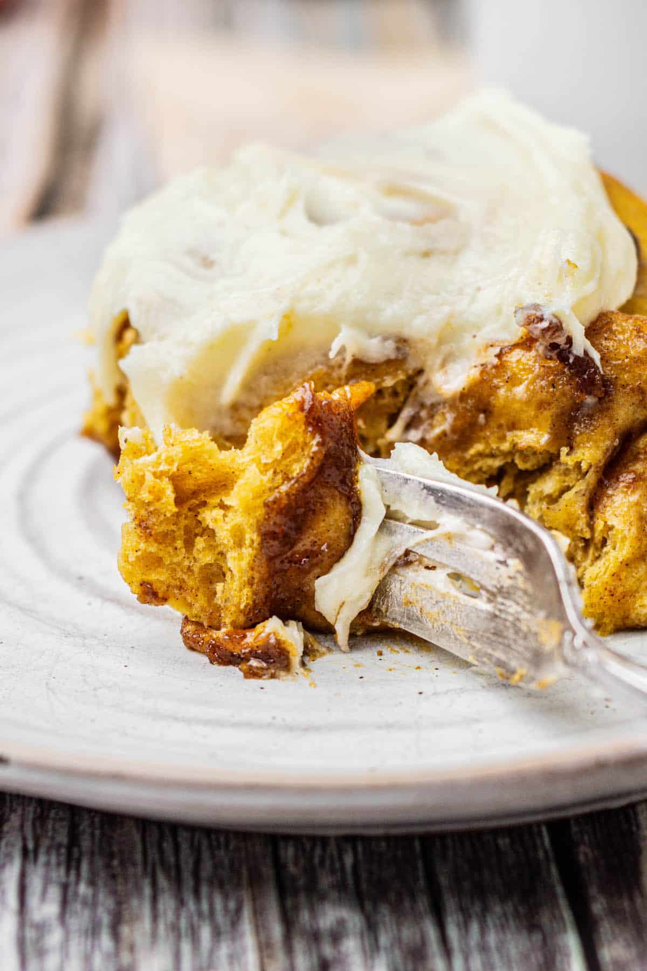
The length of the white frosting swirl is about 8.0 centimetres.
